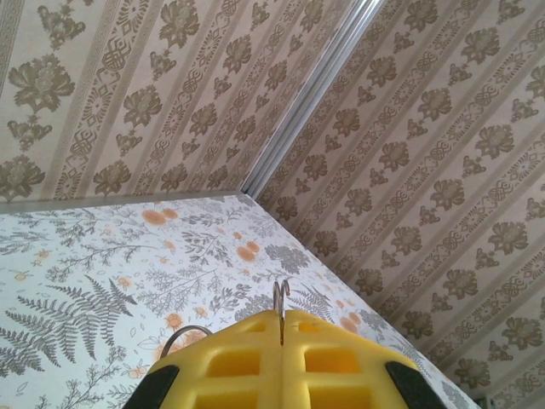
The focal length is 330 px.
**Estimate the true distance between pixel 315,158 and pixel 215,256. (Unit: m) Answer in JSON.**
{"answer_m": 0.404}

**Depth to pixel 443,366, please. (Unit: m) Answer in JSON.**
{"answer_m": 0.735}

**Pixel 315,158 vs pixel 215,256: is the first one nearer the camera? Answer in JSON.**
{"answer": false}

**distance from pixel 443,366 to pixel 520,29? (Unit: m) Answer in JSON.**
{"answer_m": 0.713}

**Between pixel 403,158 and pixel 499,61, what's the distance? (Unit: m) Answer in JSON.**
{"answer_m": 0.255}

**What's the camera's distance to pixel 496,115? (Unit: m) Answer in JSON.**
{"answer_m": 0.661}

